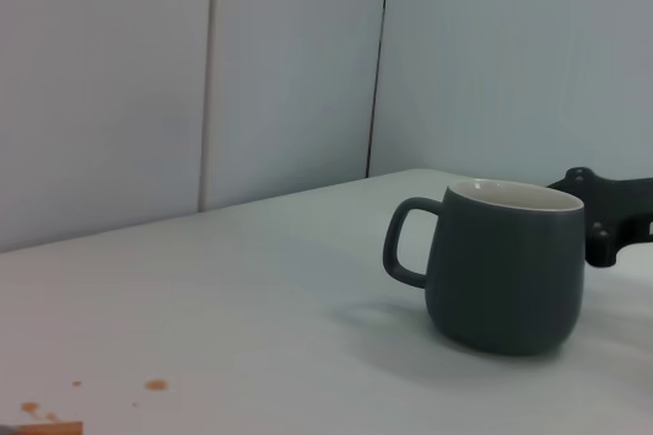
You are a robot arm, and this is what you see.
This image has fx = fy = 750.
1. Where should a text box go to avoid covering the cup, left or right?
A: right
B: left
B: left
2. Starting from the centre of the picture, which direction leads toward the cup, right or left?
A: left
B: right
B: right
